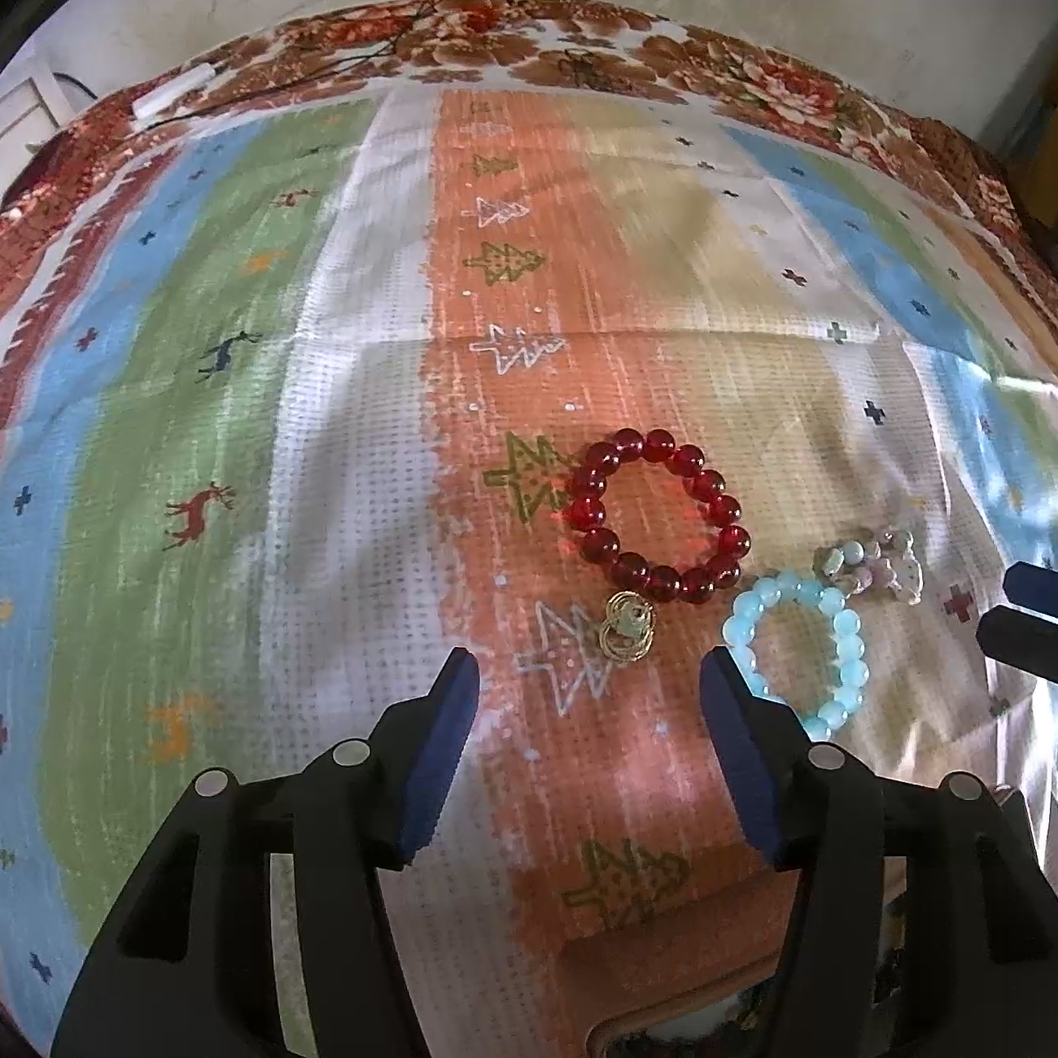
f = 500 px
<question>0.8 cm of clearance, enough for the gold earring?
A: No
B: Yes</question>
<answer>A</answer>
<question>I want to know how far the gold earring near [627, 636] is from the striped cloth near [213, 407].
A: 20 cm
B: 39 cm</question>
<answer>A</answer>
